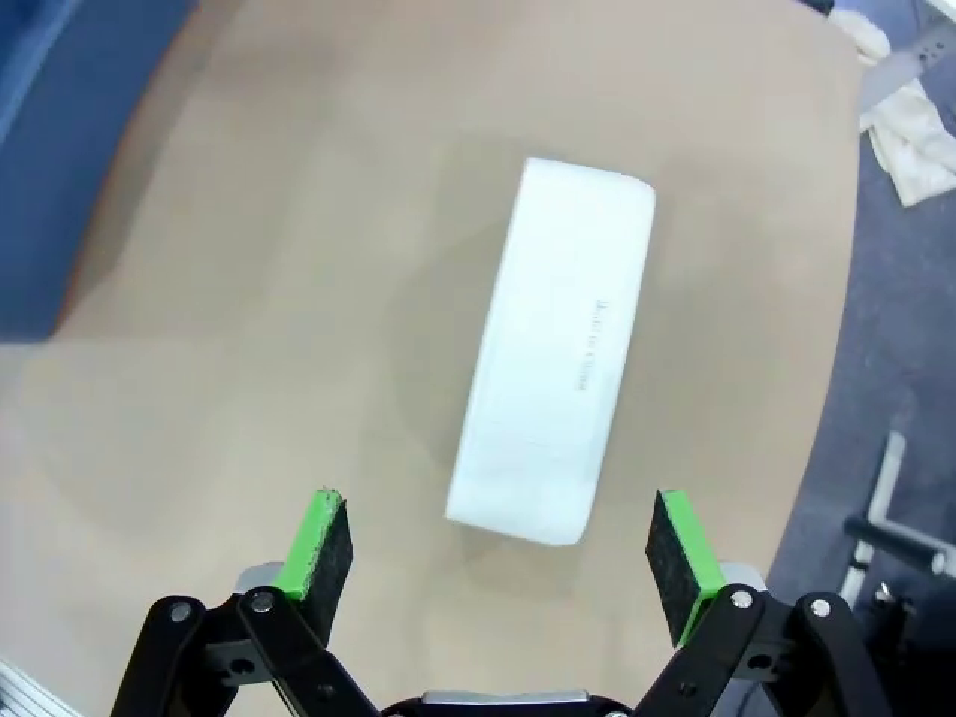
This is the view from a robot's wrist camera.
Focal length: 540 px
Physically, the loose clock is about 5.2 inches in length.
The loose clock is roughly 1.9 inches across.
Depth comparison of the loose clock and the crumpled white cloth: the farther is the crumpled white cloth.
